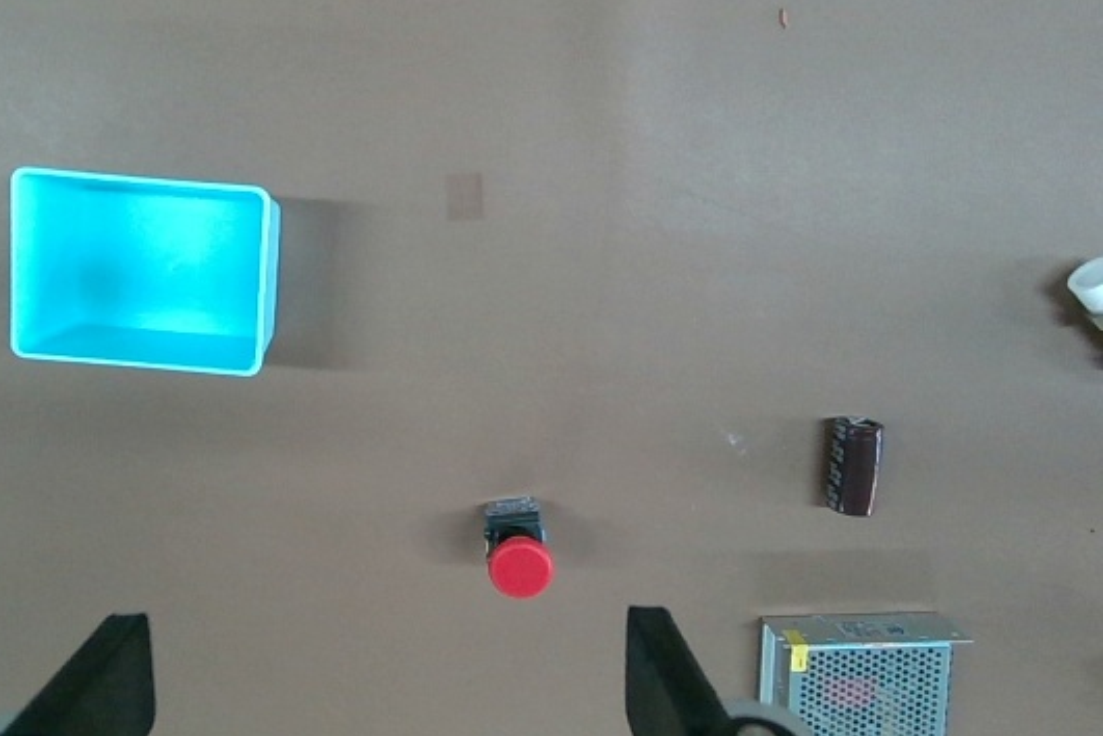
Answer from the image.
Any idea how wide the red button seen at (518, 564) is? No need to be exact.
0.04 m

